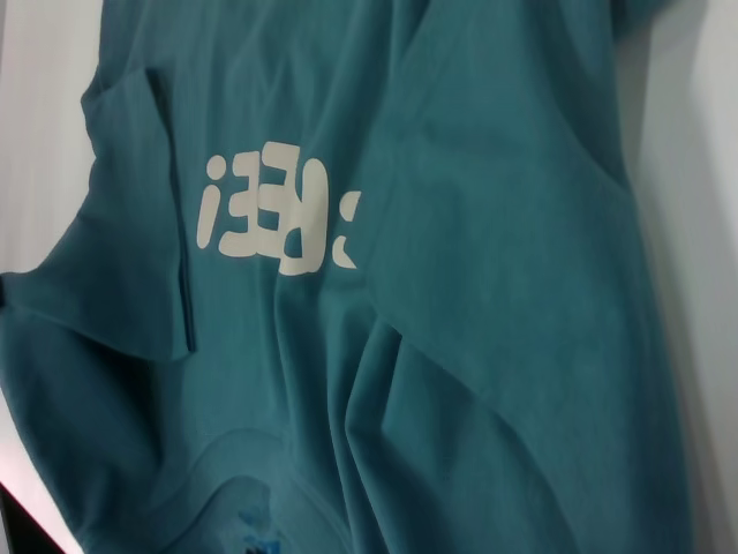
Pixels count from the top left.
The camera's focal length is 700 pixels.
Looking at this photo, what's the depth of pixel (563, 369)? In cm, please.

About 20.9 centimetres from the camera.

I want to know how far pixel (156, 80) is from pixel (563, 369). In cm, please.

I'd say 34.1 centimetres.

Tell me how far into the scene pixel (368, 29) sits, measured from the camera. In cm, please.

Roughly 28.4 centimetres from the viewpoint.

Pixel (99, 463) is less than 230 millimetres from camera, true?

No

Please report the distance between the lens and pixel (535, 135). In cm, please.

Maybe 21.7 centimetres.

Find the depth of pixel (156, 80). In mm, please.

Roughly 445 millimetres from the viewpoint.

